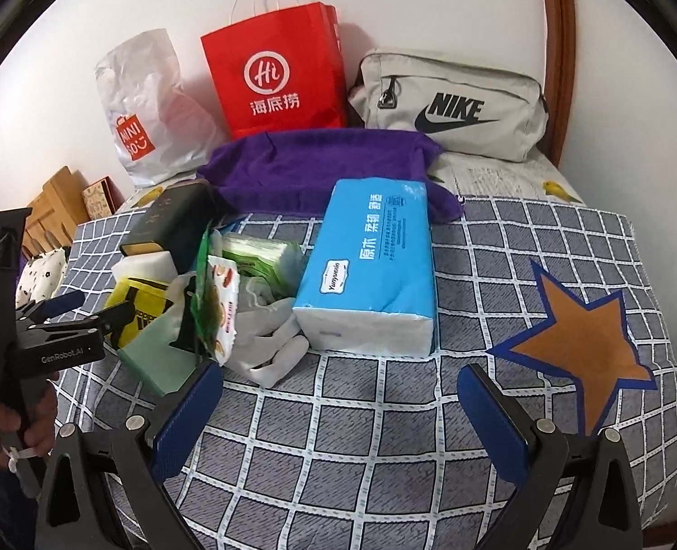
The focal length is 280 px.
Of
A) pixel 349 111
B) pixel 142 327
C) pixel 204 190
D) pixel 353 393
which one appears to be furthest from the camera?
pixel 349 111

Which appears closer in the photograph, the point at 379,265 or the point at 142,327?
the point at 379,265

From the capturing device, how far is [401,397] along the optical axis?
173 mm

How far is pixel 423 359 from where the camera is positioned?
0.622 ft

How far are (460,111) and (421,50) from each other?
0.441ft

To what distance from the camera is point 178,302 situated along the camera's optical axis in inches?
8.11

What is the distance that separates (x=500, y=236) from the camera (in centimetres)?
25.9

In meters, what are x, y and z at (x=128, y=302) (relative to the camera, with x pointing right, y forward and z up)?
(-0.174, 0.184, -0.021)

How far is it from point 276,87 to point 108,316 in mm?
443

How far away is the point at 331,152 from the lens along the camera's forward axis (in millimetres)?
434

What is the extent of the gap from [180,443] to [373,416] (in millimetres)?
134

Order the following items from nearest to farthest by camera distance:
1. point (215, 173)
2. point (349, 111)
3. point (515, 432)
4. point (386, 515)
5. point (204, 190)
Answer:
point (515, 432), point (386, 515), point (204, 190), point (215, 173), point (349, 111)

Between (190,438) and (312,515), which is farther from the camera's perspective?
(312,515)

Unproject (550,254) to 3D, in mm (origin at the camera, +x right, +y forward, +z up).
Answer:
(229, 238, 25)

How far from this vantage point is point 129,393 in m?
0.191

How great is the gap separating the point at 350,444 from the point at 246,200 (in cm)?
29.3

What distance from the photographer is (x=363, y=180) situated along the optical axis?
0.837 ft

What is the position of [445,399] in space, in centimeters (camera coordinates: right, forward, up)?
(6.8, 15.7, -7.9)

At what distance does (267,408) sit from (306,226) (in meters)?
0.199

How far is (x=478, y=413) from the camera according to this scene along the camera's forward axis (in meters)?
0.081

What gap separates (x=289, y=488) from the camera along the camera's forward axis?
0.138 m

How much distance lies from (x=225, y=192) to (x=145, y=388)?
249 mm

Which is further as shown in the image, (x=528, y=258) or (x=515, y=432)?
(x=528, y=258)
